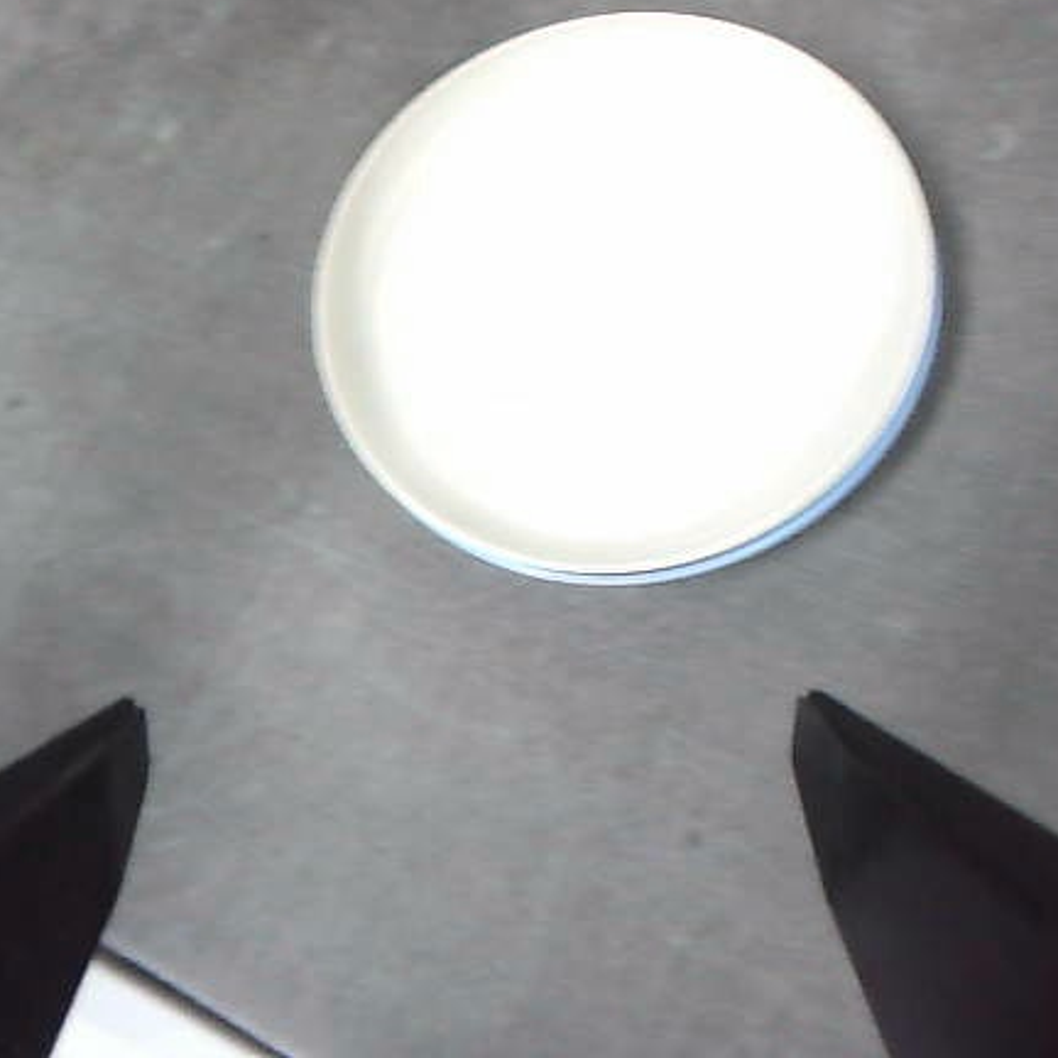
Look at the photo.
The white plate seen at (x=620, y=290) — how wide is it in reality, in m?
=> 0.216 m
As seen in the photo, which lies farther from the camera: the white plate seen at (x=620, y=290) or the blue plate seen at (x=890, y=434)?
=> the white plate
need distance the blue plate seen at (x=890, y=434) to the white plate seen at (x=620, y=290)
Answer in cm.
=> 10.9 cm
